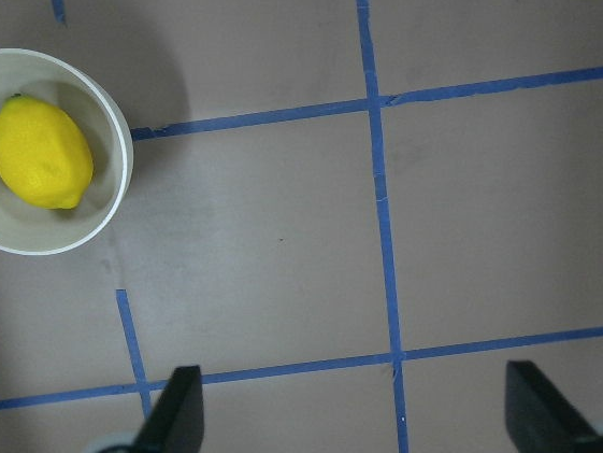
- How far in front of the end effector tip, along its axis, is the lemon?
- 219 mm
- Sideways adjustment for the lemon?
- Left: 215 mm
